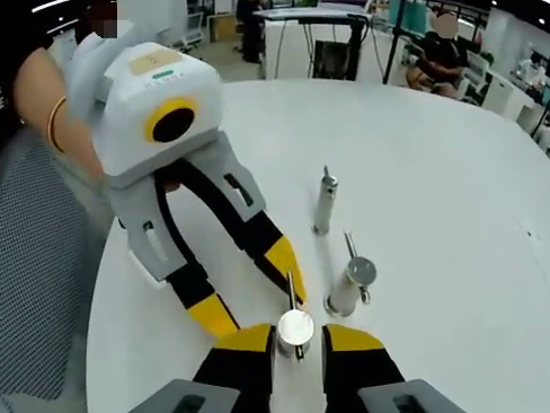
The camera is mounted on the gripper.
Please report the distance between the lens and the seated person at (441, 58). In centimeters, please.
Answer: I'd estimate 140.8 cm.
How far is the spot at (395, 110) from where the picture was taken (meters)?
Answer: The camera is 0.417 m from the spot at (395, 110).
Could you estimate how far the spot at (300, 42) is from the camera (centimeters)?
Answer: Maybe 160.7 cm.
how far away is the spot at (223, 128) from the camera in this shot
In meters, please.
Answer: That's 0.359 m.
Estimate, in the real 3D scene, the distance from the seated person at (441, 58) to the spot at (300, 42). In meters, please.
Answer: About 1.246 m, straight-line.
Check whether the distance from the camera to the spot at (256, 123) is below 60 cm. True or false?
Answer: True
